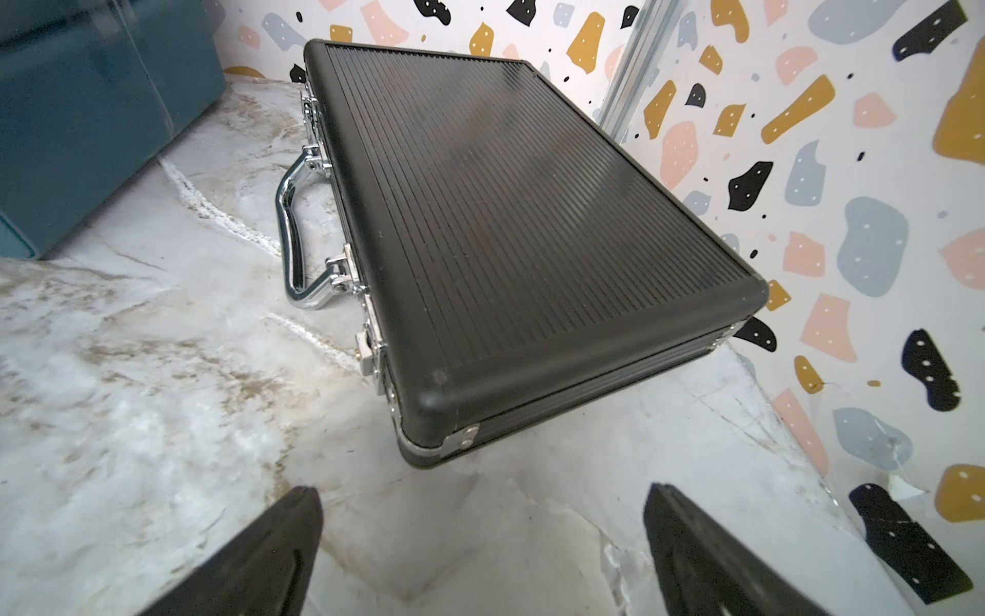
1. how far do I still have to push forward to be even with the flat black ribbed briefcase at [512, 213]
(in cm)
11.6 centimetres
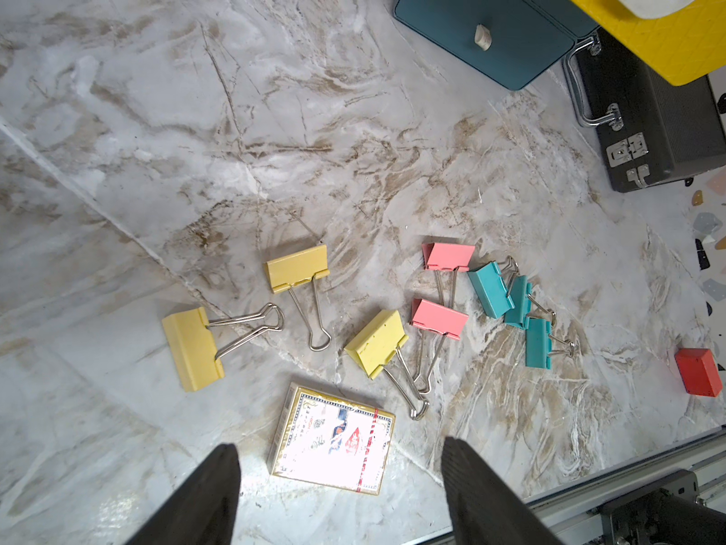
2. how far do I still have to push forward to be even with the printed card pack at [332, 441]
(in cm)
9.3 centimetres
